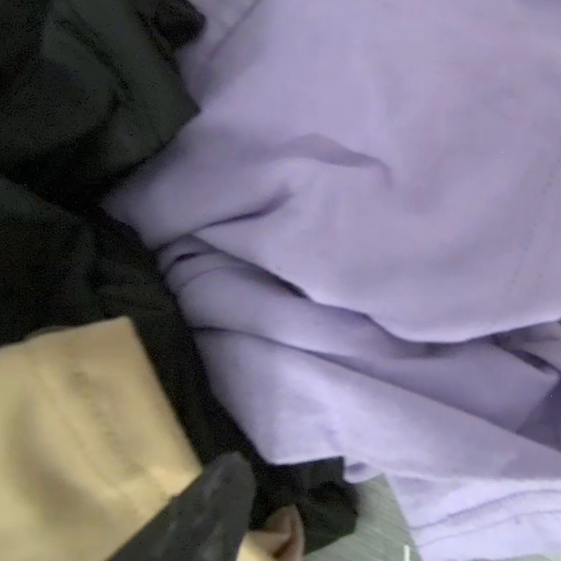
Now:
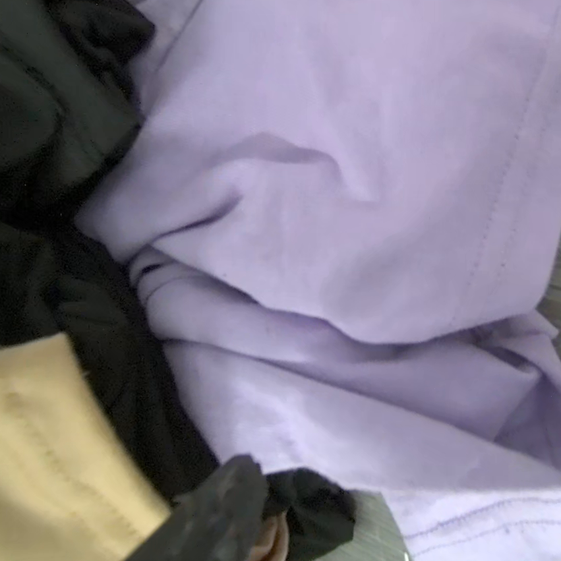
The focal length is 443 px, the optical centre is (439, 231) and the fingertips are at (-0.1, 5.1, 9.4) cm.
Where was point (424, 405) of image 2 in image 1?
[459, 400]
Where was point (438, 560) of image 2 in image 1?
[444, 550]
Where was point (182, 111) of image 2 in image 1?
[233, 105]
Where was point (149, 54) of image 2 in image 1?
[200, 45]
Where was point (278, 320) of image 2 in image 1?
[326, 315]
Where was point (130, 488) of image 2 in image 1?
[184, 472]
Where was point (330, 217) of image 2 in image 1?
[382, 220]
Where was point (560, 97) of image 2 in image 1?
out of view
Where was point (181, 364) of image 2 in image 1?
[218, 352]
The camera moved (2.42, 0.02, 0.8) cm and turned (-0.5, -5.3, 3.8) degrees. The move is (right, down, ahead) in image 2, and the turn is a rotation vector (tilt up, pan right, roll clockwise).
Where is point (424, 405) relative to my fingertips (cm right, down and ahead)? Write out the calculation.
In image 1: (459, 400)
Lens distortion: small
With the camera's turn undone = (459, 400) rotated by (0.5, 5.3, -3.8) degrees = (511, 394)
Disparity in x = 511 - 424 = 87 px
Pixels from centre = 511 - 439 = 72 px
Depth = (focal length * move right - pixels from centre * move ahead) / disparity = (443 * 2.42 - 72 * 0.8) / 87 = (1072.06 - 57.6) / 87 = 1014.46 / 87 = 11.7 cm
Right of the camera: about -0.4 cm
Down from the camera: about 4.3 cm
From the fingertips = (right, down, depth) - fingertips = (-0.4, 4.3, 11.7) - (-0.1, 5.1, 9.4) = (-0.3, -0.8, 2.3) cm
Would closing now pinch that exact spot? no
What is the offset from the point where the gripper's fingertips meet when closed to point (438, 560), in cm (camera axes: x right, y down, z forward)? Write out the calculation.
In image 1: (444, 550)
Lens distortion: small
With the camera's turn undone = (444, 550) rotated by (0.5, 5.3, -3.8) degrees = (506, 544)
Disparity in x = 506 - 438 = 68 px
Pixels from centre = 506 - 439 = 67 px
Depth = (focal length * move right - pixels from centre * move ahead) / disparity = (443 * 2.42 - 67 * 0.8) / 68 = (1072.06 - 53.6) / 68 = 1018.46 / 68 = 15.0 cm
Right of the camera: about 0.0 cm
Down from the camera: about 10.5 cm
From the fingertips = (right, down, depth) - fingertips = (0.0, 10.5, 15.0) - (-0.1, 5.1, 9.4) = (0.1, 5.4, 5.6) cm
Would closing now pinch that exact spot? no
